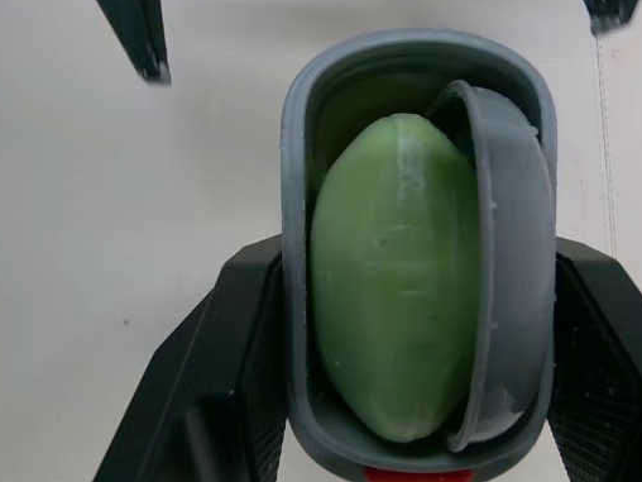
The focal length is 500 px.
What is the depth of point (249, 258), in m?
0.075
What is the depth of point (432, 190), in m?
0.064
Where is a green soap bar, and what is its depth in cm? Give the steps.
Location: (397, 222)
Edges: (394, 115), (394, 440)
Apparent span = 440 - 115 = 325 px
True span ~ 4.4 cm
Depth = focal length * true span / apparent span = 500 * 4.4 / 325 = 6.8 cm
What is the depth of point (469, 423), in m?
0.062
